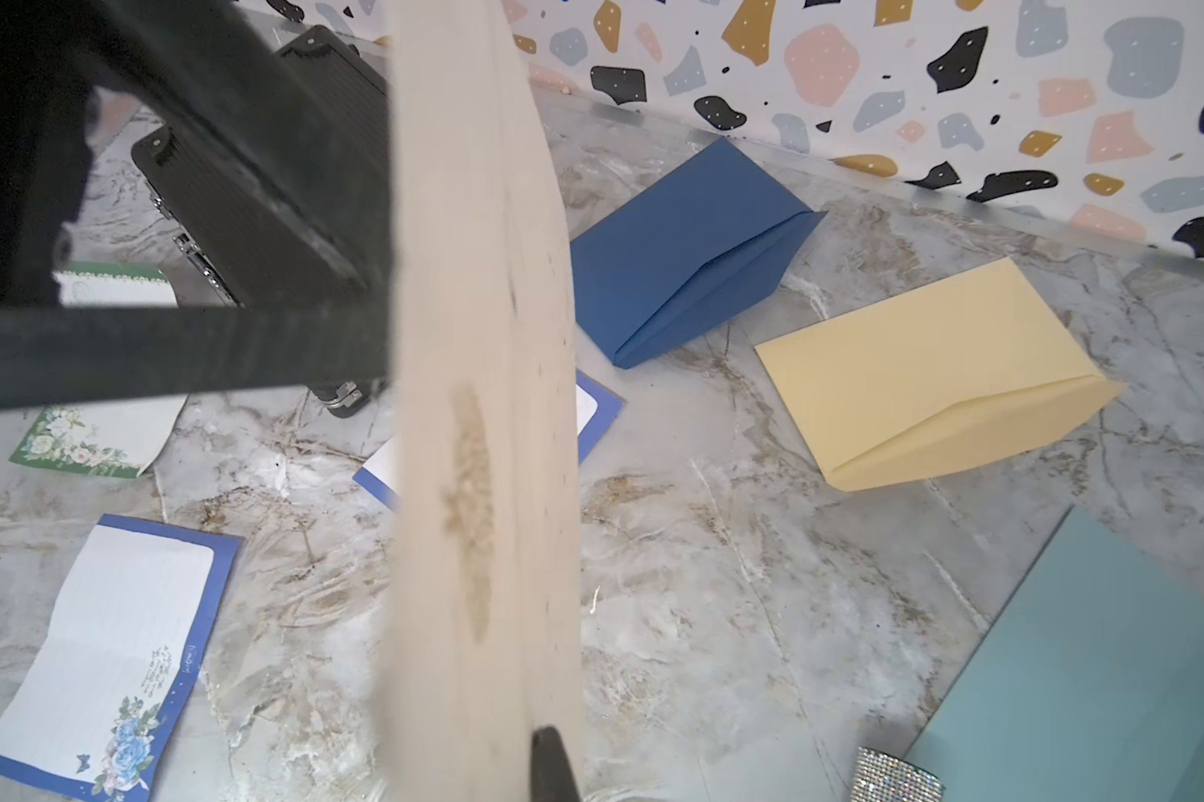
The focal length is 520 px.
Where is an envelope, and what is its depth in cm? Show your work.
Position in the image: (947, 378)
Edges: (800, 430), (1071, 335)
Apparent size = √((1071 - 800)² + (430 - 335)²) = 287 px
Physical size ≈ 21.6 cm
Distance = focal length · physical size / apparent size = 520 · 21.6 / 287 = 39.1 cm
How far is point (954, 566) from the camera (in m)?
0.34
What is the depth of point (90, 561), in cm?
38.2
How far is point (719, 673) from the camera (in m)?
0.33
